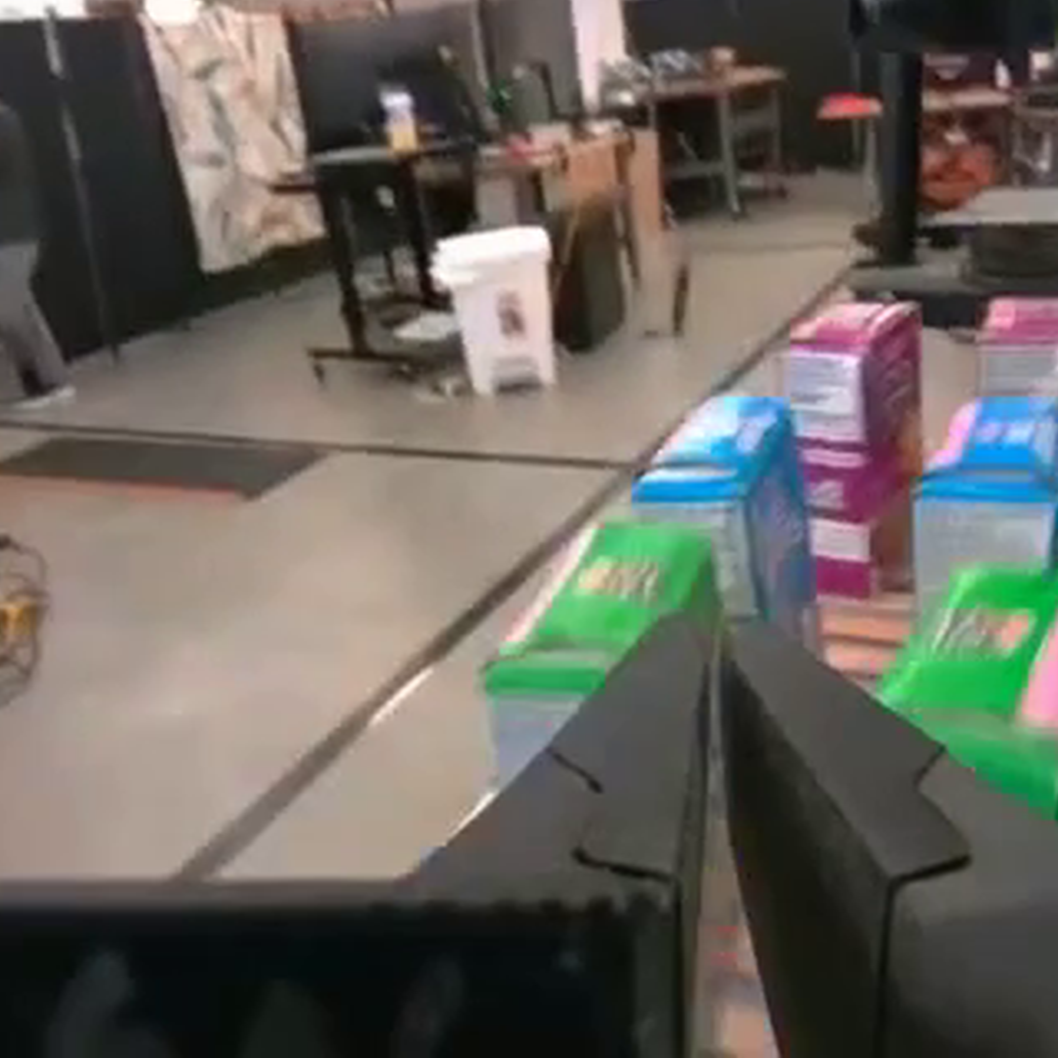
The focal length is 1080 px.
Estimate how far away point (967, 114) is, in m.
3.696
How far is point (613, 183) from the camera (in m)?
4.801
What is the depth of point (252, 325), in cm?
547.2
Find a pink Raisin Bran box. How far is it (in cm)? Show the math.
Pixel: (851, 365)
Edge pixels: (853, 305), (853, 596)
Span in the image = 596 − 305 = 291 px
Real span ≈ 13.0 cm
Depth = focal length × real span ÷ span in the image = 1080 × 13.0 ÷ 291 = 48.2 cm
